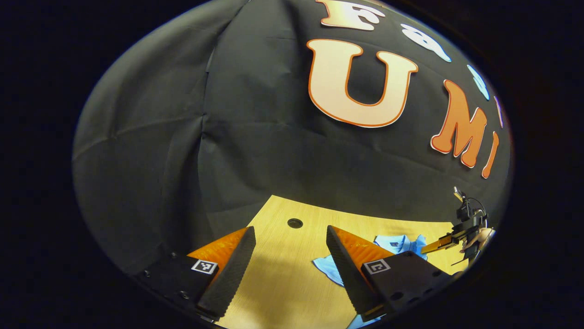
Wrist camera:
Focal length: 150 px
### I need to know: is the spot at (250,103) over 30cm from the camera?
Yes

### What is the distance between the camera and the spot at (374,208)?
52.1cm

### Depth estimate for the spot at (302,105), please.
43.9cm

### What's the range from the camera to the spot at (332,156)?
47.9cm

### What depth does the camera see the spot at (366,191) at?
49.5cm

